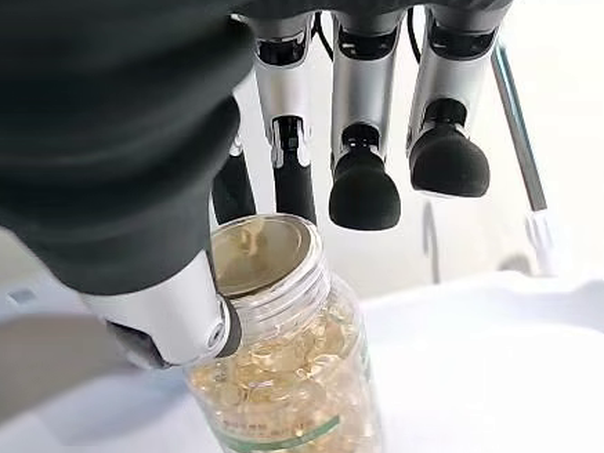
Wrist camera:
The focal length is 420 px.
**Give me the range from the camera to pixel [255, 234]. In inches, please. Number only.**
4.6

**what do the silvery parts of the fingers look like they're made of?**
metal, or metallic-looking plastic

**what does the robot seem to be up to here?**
gripping or handling a jar

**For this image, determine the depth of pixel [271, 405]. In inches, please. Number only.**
4.1

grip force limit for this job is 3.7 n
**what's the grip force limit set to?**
3.7 n

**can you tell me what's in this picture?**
a robotic hand with silver and black fingers is at a clear jar full of shiny amber-coloured pieces, with a white tray-like surface around it.

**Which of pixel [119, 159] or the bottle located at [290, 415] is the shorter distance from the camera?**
pixel [119, 159]

